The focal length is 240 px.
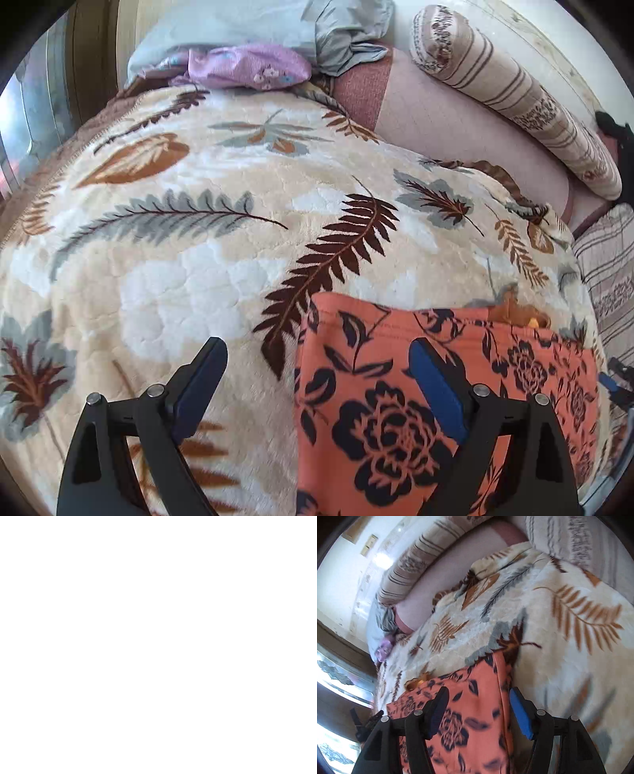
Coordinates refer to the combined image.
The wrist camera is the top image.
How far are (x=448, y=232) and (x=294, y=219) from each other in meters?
0.187

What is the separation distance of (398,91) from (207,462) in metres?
0.559

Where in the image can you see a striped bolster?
[510, 95]

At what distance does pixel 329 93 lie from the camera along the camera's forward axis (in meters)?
0.387

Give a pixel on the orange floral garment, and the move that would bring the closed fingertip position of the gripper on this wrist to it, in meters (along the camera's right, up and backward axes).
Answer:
(407, 430), offset (0.054, -0.058, 0.018)

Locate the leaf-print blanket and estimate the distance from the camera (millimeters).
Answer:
(190, 253), 169 millimeters

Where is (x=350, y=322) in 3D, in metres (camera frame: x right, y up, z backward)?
(0.021, -0.031, -0.144)

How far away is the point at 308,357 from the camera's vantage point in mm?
130

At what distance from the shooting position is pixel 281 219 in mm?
208

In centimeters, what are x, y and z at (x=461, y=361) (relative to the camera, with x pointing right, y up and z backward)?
(11.0, -6.8, -15.2)

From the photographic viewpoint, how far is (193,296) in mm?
152

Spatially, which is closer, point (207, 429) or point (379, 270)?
point (207, 429)

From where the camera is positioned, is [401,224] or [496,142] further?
[496,142]

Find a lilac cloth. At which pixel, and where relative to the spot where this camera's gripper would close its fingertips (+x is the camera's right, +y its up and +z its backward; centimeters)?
(246, 67), offset (-11.2, 36.1, -14.4)

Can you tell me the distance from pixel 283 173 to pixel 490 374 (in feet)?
0.903

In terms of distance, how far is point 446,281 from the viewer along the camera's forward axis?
0.707 feet

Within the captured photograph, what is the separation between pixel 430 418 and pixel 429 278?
0.132 meters

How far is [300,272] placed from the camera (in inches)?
7.28

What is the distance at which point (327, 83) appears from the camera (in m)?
0.386

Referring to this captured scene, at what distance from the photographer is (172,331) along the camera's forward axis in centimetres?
13.5

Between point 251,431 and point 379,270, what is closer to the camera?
point 251,431
